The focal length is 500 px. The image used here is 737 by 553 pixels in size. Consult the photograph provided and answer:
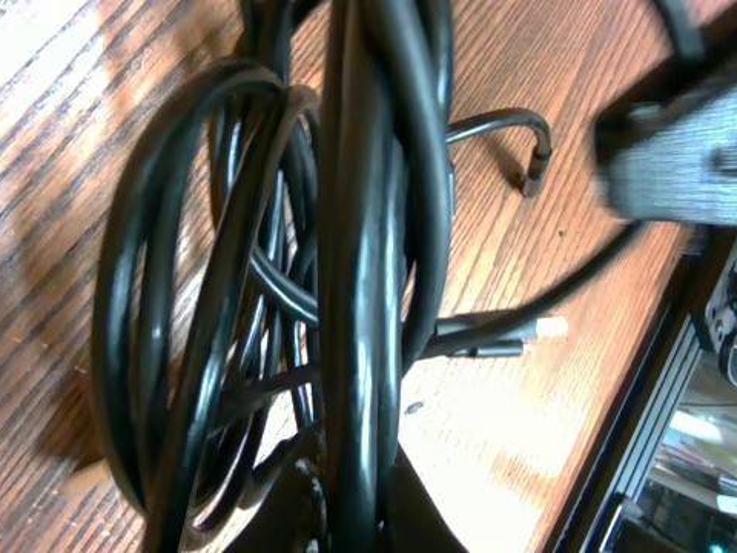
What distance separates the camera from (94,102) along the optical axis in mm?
110

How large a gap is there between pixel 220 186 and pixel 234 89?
23mm

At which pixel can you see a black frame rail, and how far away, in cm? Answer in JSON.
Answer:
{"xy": [651, 401], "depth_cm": 32.7}

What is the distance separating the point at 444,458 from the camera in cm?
22.4

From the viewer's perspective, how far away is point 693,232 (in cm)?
35.8

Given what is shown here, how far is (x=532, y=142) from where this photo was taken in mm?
217

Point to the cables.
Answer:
(254, 277)

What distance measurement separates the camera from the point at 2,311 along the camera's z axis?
0.106m

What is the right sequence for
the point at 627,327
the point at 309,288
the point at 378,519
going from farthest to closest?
the point at 627,327 > the point at 309,288 > the point at 378,519

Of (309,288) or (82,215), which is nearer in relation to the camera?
(82,215)

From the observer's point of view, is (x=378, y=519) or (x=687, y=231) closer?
(x=378, y=519)

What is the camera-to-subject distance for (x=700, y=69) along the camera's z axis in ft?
0.259

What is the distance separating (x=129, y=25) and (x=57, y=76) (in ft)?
0.065

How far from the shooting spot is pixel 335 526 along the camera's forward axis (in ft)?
0.217

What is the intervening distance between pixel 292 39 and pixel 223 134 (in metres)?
0.040

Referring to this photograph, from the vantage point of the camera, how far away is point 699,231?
1.173ft

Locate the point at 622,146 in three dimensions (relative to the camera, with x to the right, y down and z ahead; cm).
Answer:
(4.3, -2.2, 8.4)

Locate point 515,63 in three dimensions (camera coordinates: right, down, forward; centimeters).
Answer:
(5.8, -8.5, 19.9)

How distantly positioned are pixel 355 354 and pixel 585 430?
30.2cm
